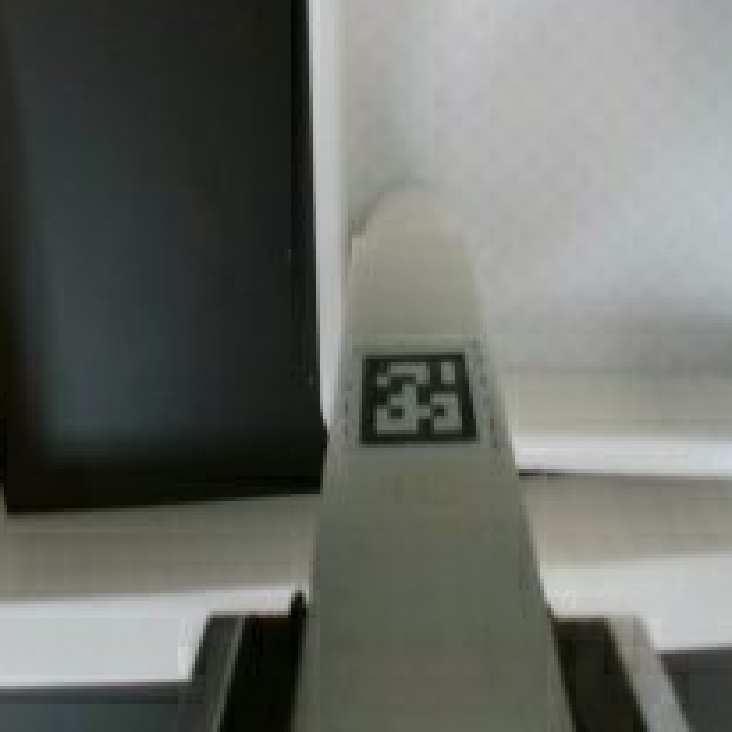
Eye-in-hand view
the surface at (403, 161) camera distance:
6 inches
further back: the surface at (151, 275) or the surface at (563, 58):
The surface at (151, 275)
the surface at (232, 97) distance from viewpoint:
7 inches
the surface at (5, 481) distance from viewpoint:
8 inches
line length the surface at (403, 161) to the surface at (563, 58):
2 inches
